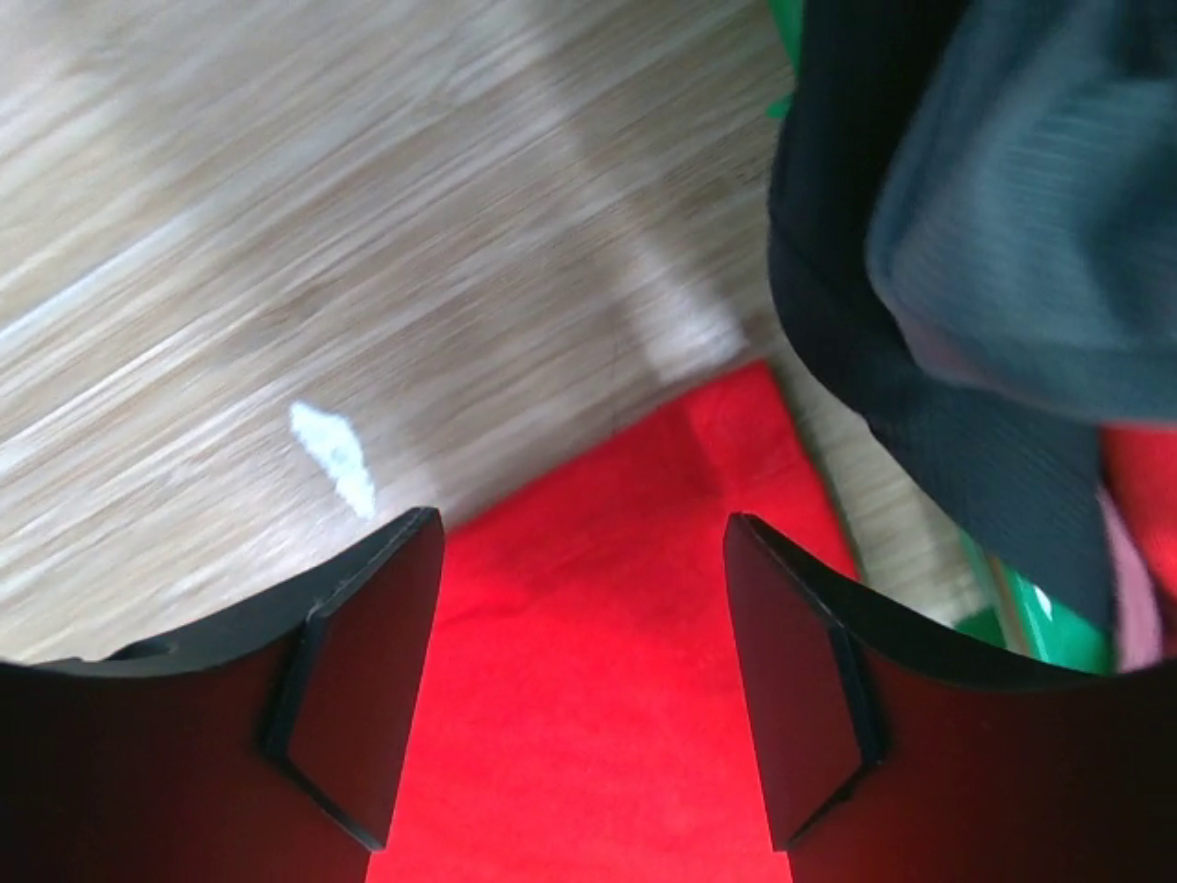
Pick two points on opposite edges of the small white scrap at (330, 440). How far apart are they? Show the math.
Actual size ~ 2.6 cm
Edges: (301, 402), (374, 498)
Size in pixels = sqrt((374 - 301)**2 + (498 - 402)**2) = 121 px
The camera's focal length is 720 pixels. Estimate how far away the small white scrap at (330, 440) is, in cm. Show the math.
Depth = focal length * actual size / size in pixels = 720 * 2.6 / 121 = 15.5 cm
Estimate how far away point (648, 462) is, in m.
0.158
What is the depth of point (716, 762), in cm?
19.5
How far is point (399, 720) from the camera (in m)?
0.119
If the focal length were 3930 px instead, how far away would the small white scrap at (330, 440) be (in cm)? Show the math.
Depth = focal length * actual size / size in pixels = 3930 * 2.6 / 121 = 84.4 cm
